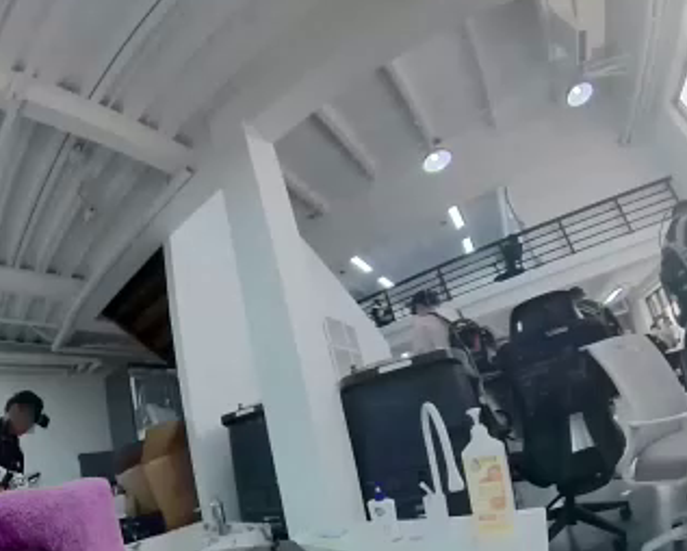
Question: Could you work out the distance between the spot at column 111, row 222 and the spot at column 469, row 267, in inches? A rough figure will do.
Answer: approx. 223 in

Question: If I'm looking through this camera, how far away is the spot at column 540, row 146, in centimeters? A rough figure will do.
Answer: approx. 569 cm

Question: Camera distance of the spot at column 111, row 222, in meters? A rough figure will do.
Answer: approx. 2.15 m

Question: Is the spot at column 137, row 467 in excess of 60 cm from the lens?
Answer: yes

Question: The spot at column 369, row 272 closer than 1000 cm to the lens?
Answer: yes

